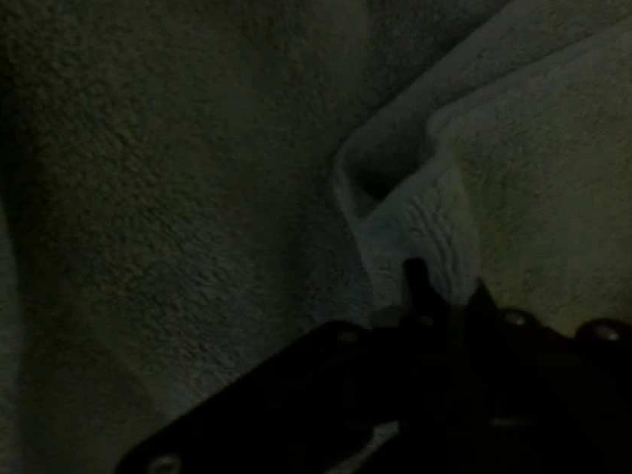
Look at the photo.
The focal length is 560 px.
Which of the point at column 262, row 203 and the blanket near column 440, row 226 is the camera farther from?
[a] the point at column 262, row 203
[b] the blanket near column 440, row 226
a
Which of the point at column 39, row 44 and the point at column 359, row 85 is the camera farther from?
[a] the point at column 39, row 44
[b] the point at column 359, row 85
b
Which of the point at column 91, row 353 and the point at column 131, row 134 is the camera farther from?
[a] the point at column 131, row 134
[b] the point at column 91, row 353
b
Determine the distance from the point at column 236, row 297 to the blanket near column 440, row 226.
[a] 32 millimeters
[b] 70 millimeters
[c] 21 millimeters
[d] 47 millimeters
b
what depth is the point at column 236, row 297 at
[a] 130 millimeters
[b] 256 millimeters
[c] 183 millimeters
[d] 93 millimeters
c
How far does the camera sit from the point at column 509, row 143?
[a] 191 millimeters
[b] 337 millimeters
a
